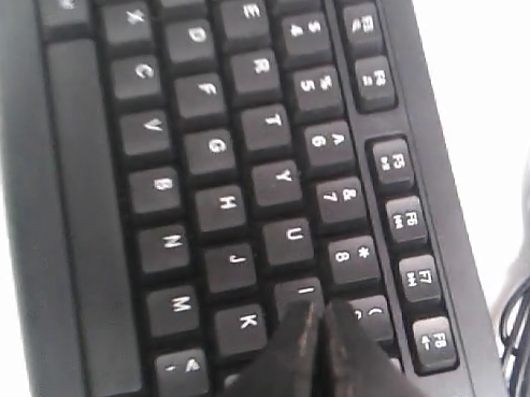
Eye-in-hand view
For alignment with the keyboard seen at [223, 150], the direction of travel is left.
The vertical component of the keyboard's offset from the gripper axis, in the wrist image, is 3.5 centimetres up.
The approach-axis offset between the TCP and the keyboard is 6.7 centimetres.
